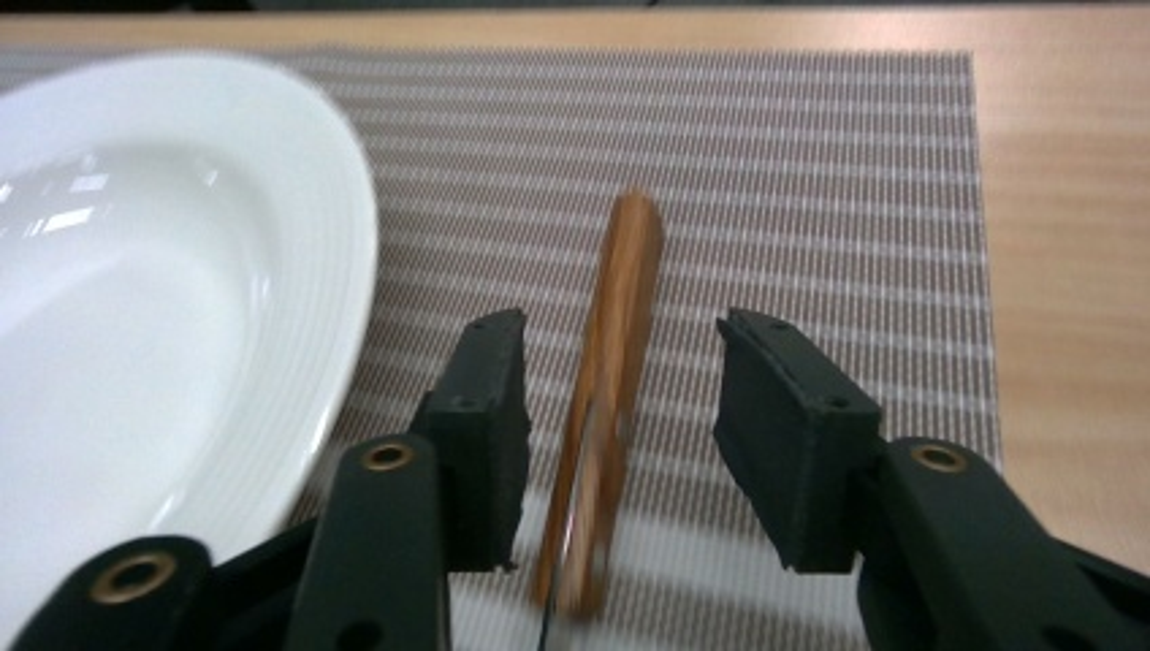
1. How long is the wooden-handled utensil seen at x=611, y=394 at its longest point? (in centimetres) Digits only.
10.0
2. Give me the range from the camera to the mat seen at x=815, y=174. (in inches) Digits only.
6.3
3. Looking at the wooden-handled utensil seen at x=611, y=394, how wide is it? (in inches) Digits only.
0.5
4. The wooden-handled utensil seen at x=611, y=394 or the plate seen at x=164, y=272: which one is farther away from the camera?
plate
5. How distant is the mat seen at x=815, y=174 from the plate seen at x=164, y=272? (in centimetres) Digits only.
19.1
